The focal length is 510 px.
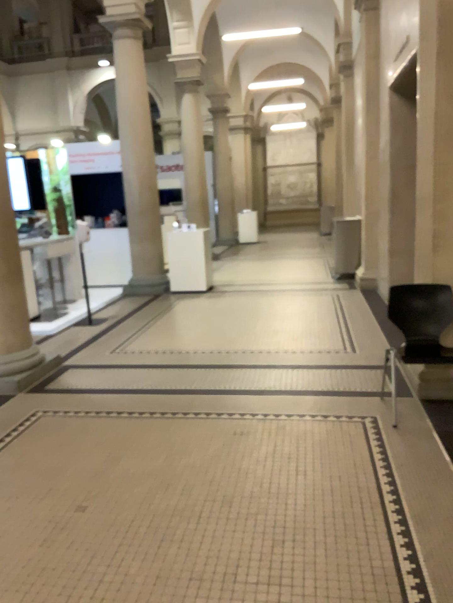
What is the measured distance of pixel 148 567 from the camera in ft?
6.80

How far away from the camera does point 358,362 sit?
4336 mm

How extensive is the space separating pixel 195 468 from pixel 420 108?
9.67 feet

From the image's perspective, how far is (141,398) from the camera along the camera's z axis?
3869 mm

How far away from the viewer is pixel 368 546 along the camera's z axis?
2.13 m

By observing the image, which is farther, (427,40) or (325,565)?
(427,40)

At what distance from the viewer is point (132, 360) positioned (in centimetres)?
472

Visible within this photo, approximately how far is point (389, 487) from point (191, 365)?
236cm

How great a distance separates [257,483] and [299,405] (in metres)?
1.03

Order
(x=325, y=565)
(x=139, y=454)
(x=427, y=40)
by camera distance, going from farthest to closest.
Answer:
(x=427, y=40) → (x=139, y=454) → (x=325, y=565)

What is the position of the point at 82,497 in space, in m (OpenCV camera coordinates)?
(-0.73, 1.03, 2.59)

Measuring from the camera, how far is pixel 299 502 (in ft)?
8.06

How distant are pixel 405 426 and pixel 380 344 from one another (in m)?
1.72

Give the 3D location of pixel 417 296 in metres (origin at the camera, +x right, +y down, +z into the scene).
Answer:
(1.31, 0.01, 3.47)

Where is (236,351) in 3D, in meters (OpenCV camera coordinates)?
(0.10, 0.53, 4.82)

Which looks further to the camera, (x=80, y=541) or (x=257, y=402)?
(x=257, y=402)

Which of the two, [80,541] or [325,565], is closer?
[325,565]

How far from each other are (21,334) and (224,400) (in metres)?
1.98

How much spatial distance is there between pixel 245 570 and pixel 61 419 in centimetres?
196

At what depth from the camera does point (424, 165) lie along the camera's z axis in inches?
148

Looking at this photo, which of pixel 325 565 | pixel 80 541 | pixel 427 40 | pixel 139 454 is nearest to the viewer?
pixel 325 565

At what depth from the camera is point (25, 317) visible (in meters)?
4.78

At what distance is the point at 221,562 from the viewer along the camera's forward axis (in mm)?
2082
